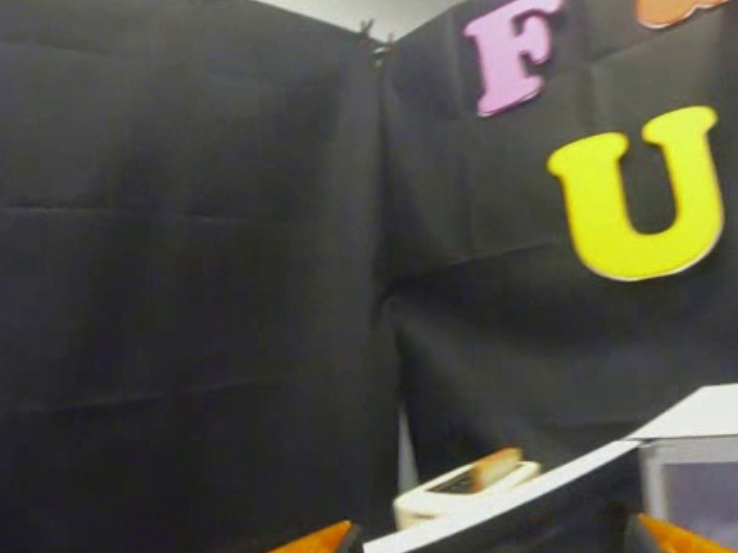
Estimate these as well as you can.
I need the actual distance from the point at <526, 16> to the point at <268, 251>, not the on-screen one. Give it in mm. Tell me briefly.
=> Measured point to point, the point at <526, 16> and the point at <268, 251> are 807 mm apart.
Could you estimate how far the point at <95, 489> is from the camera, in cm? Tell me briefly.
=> The point at <95, 489> lies at roughly 83.1 cm from the camera.
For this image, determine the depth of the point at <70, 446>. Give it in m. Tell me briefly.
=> From where the picture was taken, the point at <70, 446> is about 0.830 m away.
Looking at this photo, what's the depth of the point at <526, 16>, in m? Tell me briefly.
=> Relative to the camera, the point at <526, 16> sits at a depth of 1.076 m.
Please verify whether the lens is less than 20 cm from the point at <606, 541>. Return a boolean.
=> False
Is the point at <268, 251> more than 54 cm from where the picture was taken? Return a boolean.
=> True
